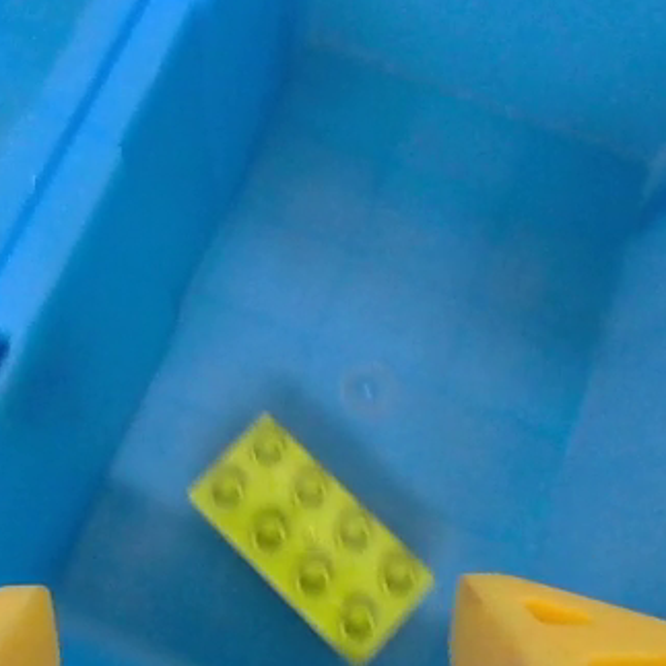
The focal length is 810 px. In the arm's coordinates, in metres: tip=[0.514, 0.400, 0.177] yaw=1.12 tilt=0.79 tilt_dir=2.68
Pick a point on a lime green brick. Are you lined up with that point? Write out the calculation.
Lime green brick: pixel (279, 508)
Where the gripper would land if lowered straight down: (249, 612)
Gap right in the image ≈ 0.008 m
Gap up in the image ≈ 0.026 m
Image right, in the arm's axes = (cos(yaw), sin(yaw)) = (cos(1.12), sin(1.12)) = (0.436, 0.900)
Image up, in the arm's axes = (-sin(yaw), cos(yaw)) = (-0.900, 0.436)
Move = gap right · image right + gap up · image up = 0.008 · (0.436, 0.900) + 0.026 · (-0.900, 0.436) = (-0.020, 0.019) m
New position = tip + move = (0.514, 0.400) + (-0.020, 0.019) = (0.494, 0.419) m
Length of the move = √((-0.020)² + 0.019²) = 0.028 m
Lined up (within 0.02 m)? 0.028 ≥ 0.02, so no
